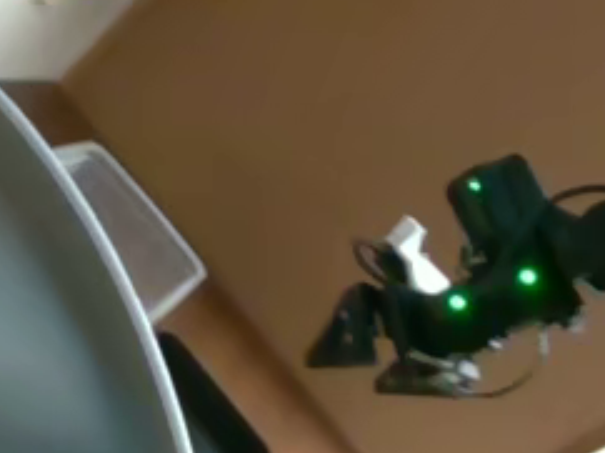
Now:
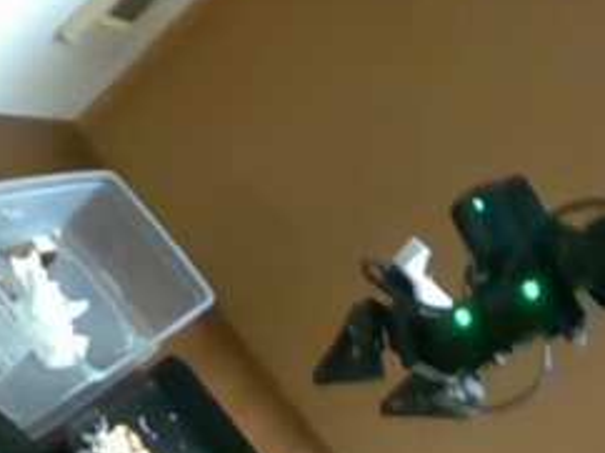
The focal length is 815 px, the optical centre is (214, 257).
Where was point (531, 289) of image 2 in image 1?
[528, 277]
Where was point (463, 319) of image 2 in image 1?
[458, 304]
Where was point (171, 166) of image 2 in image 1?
[158, 127]
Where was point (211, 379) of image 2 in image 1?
[204, 352]
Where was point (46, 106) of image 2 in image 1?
[28, 68]
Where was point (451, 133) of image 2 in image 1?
[445, 92]
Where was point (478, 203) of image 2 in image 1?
[474, 185]
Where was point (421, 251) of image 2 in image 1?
[415, 230]
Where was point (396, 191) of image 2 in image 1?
[389, 151]
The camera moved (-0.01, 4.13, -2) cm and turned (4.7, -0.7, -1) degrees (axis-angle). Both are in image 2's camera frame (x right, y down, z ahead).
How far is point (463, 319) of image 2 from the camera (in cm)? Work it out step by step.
Same point in image 1: (458, 304)
Lens distortion: small
Without the rotation = (458, 304) rotated by (-4.7, 0.7, 1) degrees = (470, 376)
Parallax in y = 376 − 319 = 57 px
Pixels from centre = 376 − 257 = 119 px
Depth = (focal length × move down − pixels from centre × move ahead) / parallax = (815 × 4.13 − 119 × (-2)) / 57 = (3365.95 − (-238)) / 57 = 3603.95 / 57 = 63.2 cm
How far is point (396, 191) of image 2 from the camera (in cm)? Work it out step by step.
Same point in image 1: (389, 151)
Lens distortion: small
Without the rotation = (389, 151) rotated by (-4.7, 0.7, 1) degrees = (399, 221)
Parallax in y = 221 − 191 = 30 px
Pixels from centre = 221 − 257 = -36 px
Depth = (focal length × move down − pixels from centre × move ahead) / parallax = (815 × 4.13 − (-36) × (-2)) / 30 = (3365.95 − 72) / 30 = 3293.95 / 30 = 109.8 cm
